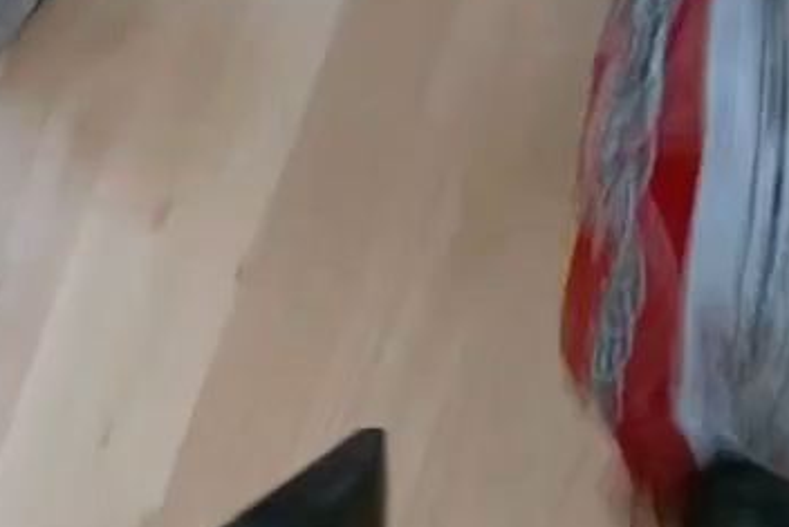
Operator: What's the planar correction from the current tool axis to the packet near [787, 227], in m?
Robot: right 0.041, then up 0.034
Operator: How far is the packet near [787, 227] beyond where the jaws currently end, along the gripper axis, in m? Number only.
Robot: 0.014
